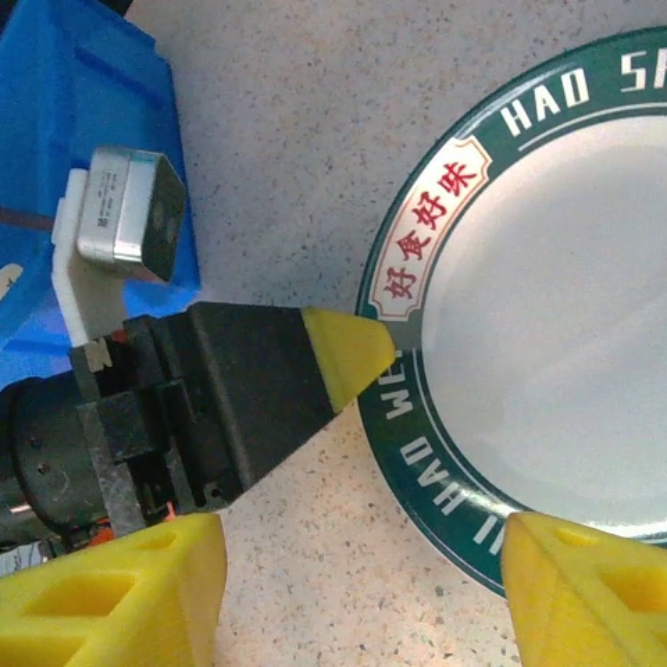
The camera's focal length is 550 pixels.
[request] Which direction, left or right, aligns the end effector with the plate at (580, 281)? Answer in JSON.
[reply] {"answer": "right"}
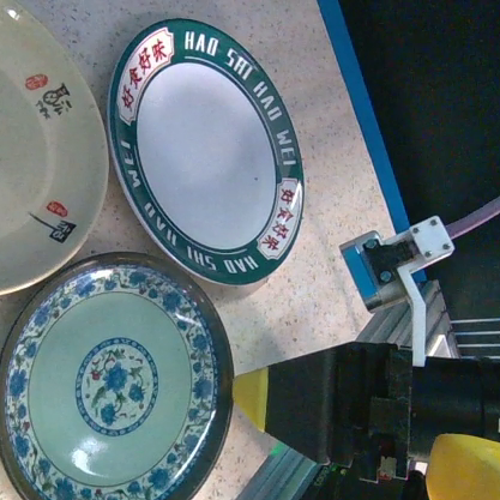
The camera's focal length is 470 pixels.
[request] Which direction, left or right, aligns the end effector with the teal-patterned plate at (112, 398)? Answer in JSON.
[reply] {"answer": "left"}
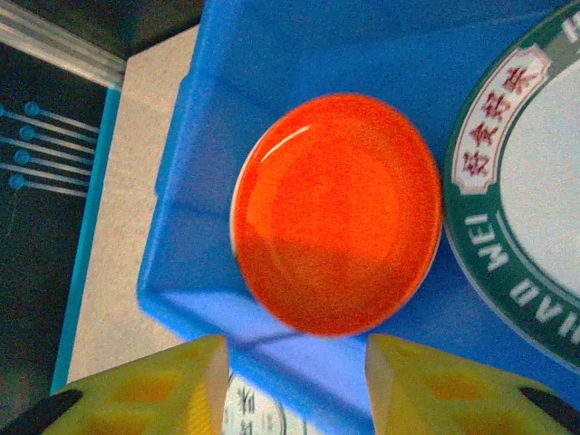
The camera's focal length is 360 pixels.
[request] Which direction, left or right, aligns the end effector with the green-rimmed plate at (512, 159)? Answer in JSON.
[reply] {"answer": "right"}
